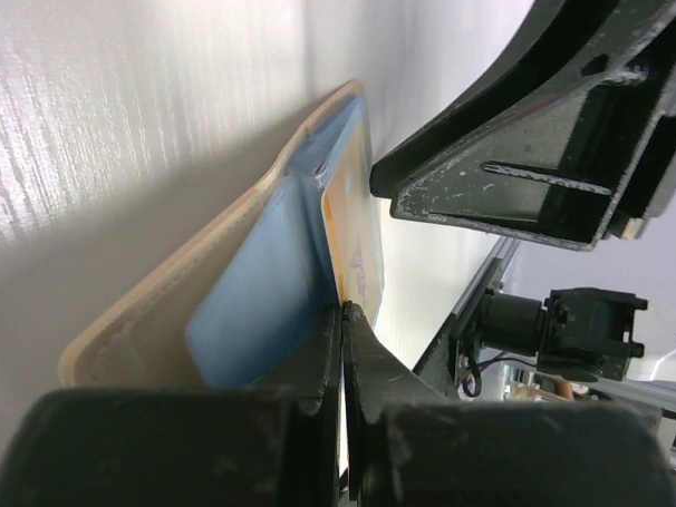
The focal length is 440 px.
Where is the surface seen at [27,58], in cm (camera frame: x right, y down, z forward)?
(-5.7, -3.5, 7.9)

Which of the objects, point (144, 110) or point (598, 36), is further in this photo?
point (598, 36)

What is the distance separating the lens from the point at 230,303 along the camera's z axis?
0.10 m

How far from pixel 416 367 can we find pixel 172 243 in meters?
0.27

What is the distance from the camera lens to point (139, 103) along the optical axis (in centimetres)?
10.0

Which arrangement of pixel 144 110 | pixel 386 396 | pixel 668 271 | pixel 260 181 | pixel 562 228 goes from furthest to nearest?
pixel 668 271 > pixel 562 228 > pixel 260 181 > pixel 144 110 > pixel 386 396

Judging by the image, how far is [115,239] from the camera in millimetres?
100

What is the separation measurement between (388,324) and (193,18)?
0.654 ft

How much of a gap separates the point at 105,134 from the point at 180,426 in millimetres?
82

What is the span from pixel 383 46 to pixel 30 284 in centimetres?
17.2

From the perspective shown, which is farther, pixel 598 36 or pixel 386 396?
pixel 598 36

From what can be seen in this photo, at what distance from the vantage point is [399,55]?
0.708ft

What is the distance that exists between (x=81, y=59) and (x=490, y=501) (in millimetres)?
102

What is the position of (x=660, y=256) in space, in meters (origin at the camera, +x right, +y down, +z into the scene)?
(0.497, 0.005, 0.661)

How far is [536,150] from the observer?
0.16 m

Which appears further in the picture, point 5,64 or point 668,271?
point 668,271

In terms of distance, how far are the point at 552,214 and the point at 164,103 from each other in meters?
0.14

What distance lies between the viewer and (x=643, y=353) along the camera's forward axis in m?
0.37

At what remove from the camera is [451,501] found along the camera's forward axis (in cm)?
2.9

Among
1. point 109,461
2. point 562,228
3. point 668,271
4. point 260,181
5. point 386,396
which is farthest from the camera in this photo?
point 668,271

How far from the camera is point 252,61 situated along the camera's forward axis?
129 mm

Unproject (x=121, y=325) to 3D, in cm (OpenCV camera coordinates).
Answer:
(-5.1, 1.7, 10.3)

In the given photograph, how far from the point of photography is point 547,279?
0.76 meters
